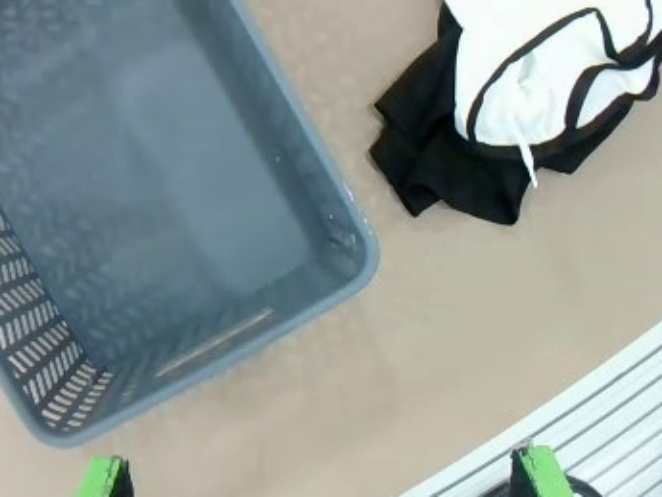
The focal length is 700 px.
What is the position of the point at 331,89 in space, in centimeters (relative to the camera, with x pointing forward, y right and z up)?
(48.2, 0.0, 11.2)

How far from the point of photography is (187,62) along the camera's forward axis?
0.47 metres

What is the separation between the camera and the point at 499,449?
67.0 centimetres

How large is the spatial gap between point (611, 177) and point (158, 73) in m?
0.35

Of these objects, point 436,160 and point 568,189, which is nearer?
point 436,160

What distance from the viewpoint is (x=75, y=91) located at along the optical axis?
1.512 feet

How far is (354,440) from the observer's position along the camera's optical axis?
0.51 meters

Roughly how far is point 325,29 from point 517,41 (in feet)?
0.45

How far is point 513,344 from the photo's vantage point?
51.3cm

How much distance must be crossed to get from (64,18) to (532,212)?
14.60 inches

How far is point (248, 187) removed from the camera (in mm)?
479

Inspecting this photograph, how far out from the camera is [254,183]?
1.571 ft

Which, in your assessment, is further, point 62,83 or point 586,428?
point 586,428

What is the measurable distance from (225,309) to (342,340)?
0.288ft

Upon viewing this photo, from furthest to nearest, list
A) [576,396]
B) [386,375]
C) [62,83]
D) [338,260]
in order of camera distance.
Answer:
[576,396] → [386,375] → [62,83] → [338,260]

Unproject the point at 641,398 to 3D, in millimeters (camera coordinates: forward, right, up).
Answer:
(685, 335, -160)

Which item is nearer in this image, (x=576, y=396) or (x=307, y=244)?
(x=307, y=244)

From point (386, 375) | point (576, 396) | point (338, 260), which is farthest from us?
point (576, 396)

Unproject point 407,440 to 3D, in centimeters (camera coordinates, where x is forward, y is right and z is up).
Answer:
(51.2, 5.9, -14.5)

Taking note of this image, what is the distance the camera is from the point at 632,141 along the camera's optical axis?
50.8 cm

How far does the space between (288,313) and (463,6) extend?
0.25 meters

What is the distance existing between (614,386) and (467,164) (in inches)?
13.96

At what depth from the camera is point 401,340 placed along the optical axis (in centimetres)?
50.4
